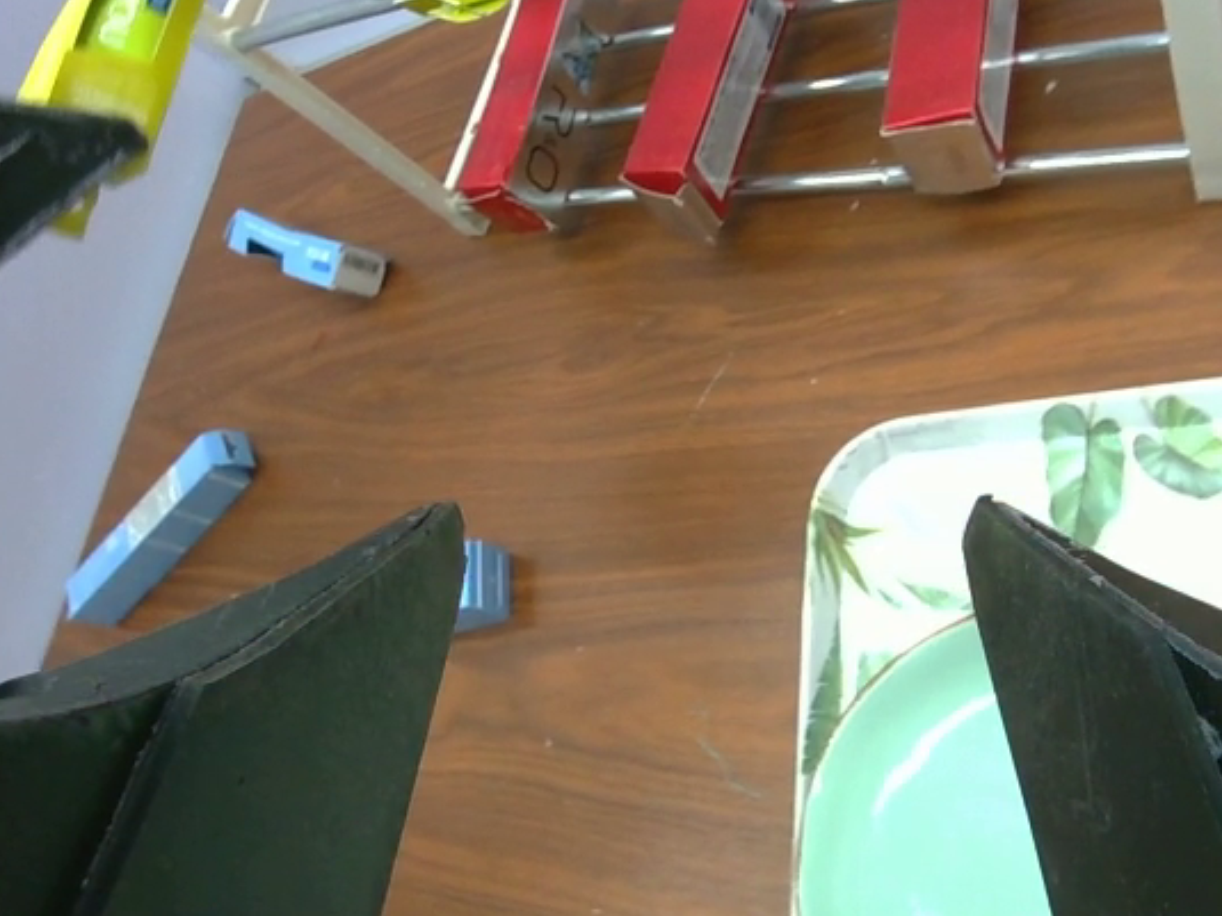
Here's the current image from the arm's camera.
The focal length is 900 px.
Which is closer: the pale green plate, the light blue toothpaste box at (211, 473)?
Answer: the pale green plate
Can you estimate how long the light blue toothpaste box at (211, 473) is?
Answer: I'd put the light blue toothpaste box at (211, 473) at 17.7 cm.
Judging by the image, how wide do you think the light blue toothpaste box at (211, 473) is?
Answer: Maybe 4.8 cm.
